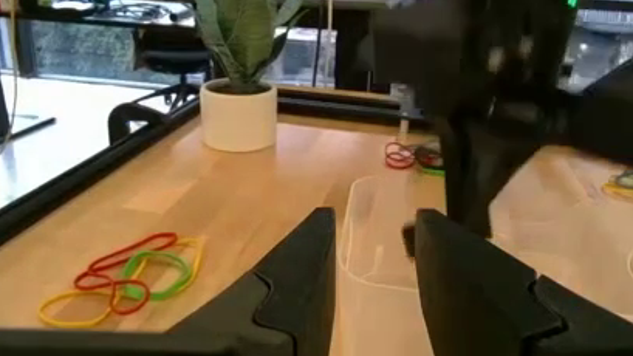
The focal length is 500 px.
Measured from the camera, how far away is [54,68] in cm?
353.7

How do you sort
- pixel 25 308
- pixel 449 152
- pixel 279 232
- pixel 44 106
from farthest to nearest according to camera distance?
pixel 44 106 → pixel 279 232 → pixel 25 308 → pixel 449 152

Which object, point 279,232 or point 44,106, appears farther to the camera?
point 44,106

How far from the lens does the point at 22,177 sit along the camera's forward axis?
2.388 metres

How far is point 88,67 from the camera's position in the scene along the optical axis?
11.495 feet

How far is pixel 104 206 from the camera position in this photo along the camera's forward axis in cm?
48.4

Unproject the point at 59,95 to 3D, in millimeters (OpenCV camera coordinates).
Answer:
(-1847, -596, 3548)

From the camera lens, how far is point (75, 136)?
9.504 ft

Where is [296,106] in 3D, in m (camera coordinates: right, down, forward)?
(-0.032, -0.113, 0.779)

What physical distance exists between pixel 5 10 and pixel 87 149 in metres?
0.901

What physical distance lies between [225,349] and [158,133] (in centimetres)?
65.1

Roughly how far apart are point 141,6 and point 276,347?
2.455 metres

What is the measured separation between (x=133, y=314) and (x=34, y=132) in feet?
9.984

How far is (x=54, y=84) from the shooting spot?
142.06 inches

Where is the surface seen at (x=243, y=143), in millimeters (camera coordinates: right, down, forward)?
(-91, -44, 625)

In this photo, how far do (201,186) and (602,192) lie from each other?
0.450 meters

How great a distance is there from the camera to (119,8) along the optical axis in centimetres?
219.5

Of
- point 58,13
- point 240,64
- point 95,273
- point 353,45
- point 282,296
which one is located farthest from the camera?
point 58,13

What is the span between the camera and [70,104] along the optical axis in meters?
3.411

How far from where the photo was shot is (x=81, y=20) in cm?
194.9

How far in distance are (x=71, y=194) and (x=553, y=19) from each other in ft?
1.482

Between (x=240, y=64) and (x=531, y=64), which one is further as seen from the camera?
(x=240, y=64)

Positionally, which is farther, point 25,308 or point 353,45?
point 353,45
